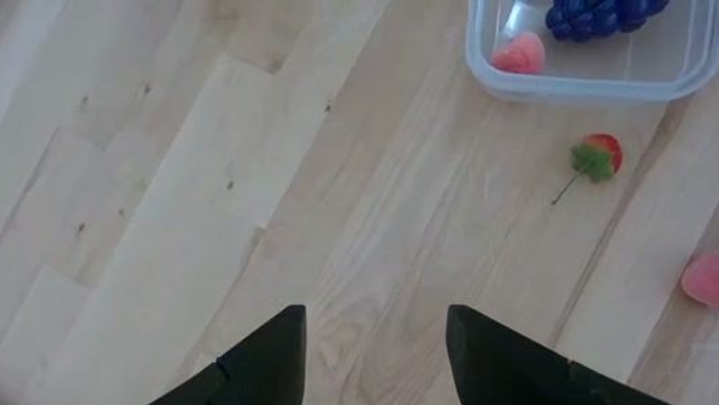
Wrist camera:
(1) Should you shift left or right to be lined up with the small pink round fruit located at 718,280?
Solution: right
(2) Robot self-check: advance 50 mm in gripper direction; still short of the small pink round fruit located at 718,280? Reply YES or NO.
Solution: YES
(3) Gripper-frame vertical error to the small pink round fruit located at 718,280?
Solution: down by 38 mm
